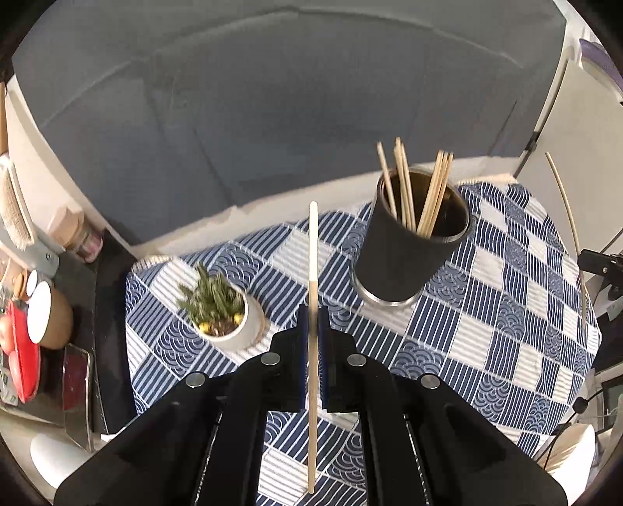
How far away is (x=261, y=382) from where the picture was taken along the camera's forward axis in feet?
0.210

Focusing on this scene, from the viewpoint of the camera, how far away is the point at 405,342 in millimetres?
291

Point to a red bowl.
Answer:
[23, 350]

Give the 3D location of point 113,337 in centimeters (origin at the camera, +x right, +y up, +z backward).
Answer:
(-30.9, -13.1, -26.5)

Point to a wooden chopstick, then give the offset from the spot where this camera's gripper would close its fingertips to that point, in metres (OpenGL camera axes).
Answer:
[312, 257], offset (0.002, 0.033, -0.004)

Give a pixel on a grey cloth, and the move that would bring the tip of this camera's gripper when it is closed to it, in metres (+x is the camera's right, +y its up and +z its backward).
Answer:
[273, 117], offset (-0.050, 0.222, -0.157)

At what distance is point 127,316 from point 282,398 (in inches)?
15.24

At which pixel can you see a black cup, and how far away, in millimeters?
(409,257), 218 millimeters

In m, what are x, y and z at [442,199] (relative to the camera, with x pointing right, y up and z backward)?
(0.146, 0.061, -0.232)

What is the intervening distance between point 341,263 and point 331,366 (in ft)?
0.933

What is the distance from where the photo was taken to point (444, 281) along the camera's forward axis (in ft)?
1.104

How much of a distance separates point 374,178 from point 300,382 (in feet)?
1.494

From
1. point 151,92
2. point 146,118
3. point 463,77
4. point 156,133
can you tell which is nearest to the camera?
point 151,92

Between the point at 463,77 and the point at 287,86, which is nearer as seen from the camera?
the point at 287,86

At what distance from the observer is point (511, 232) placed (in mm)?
374

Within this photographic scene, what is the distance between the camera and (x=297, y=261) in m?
0.357

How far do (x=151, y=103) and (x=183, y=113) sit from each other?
0.158 ft

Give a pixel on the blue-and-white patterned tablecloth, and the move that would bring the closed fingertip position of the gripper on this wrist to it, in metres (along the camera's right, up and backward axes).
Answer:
(487, 311), offset (0.288, -0.059, -0.174)

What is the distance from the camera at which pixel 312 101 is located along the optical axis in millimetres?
284

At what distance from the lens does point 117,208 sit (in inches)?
11.78

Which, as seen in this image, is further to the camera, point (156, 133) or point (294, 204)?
point (294, 204)

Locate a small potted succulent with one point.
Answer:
(222,311)

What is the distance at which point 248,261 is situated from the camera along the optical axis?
354 mm
